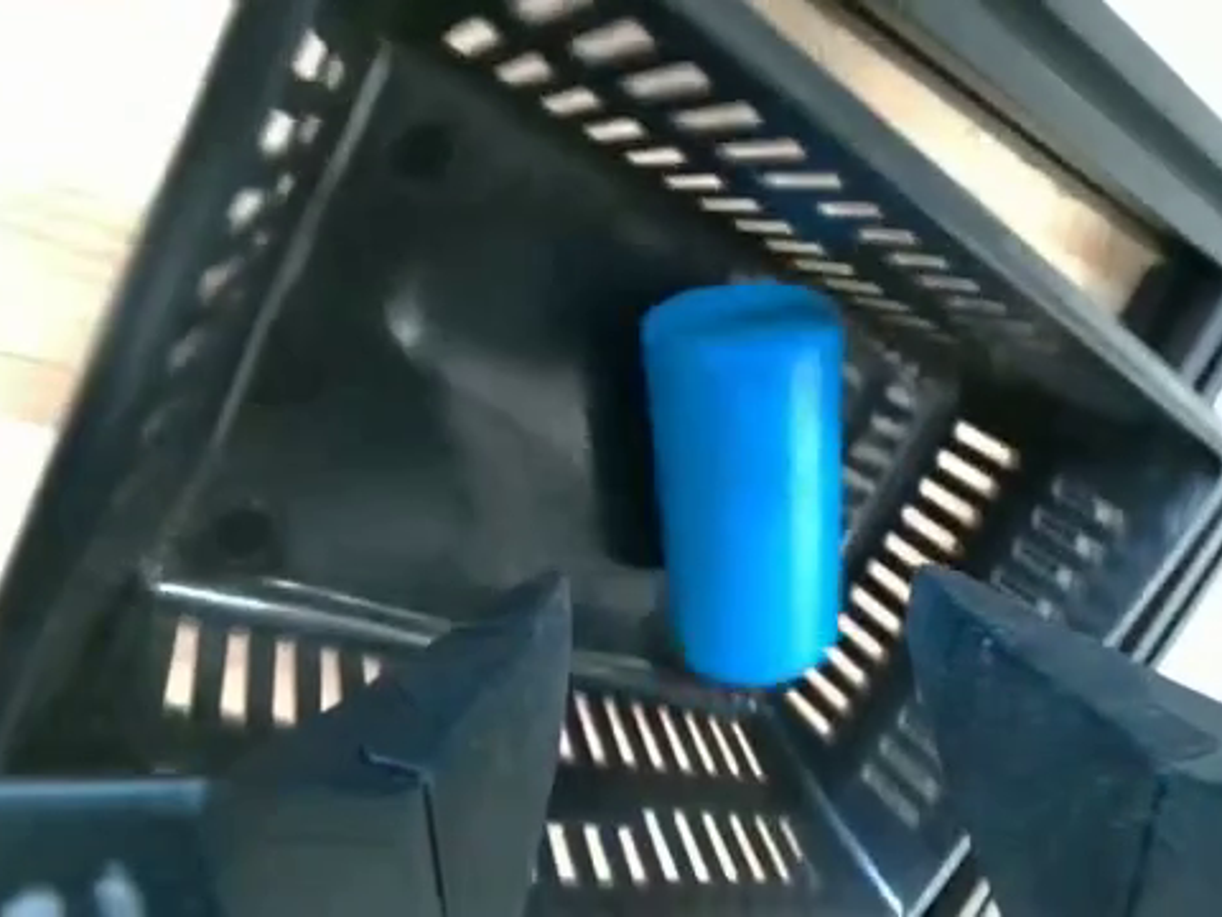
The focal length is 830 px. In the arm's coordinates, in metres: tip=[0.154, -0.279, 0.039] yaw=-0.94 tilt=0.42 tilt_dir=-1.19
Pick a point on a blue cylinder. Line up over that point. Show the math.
Blue cylinder: at (747, 485)
Going straight down, the gripper lands at: (624, 457)
Error right in the picture: about 0.013 m
Error up in the picture: about 0.002 m
Picture right, in the arm's axes = (cos(yaw), sin(yaw)) = (cos(-0.94), sin(-0.94)) = (0.590, -0.808)
Picture up, in the arm's axes = (-sin(yaw), cos(yaw)) = (0.808, 0.590)
Move = error right * picture right + error up * picture up = 0.013 * (0.590, -0.808) + 0.002 * (0.808, 0.590) = (0.009, -0.009) m
Goal = tip + move = (0.154, -0.279) + (0.009, -0.009) = (0.163, -0.288) m
Distance to move = sqrt(0.009^2 + (-0.009)^2) = 0.013 m
Already lined up (within 0.02 m)? 0.013 < 0.02, so yes
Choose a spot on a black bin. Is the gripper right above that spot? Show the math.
Black bin: at (350, 383)
Going straight down, the gripper lands at: (624, 457)
Error right in the picture: about -0.043 m
Error up in the picture: about 0.022 m
Picture right, in the arm's axes = (cos(yaw), sin(yaw)) = (cos(-0.94), sin(-0.94)) = (0.590, -0.808)
Picture up, in the arm's axes = (-sin(yaw), cos(yaw)) = (0.808, 0.590)
Move = error right * picture right + error up * picture up = -0.043 * (0.590, -0.808) + 0.022 * (0.808, 0.590) = (-0.008, 0.048) m
Goal = tip + move = (0.154, -0.279) + (-0.008, 0.048) = (0.146, -0.231) m
Distance to move = sqrt((-0.008)^2 + 0.048^2) = 0.049 m
Lined up (within 0.02 m)? 0.049 >= 0.02, so no
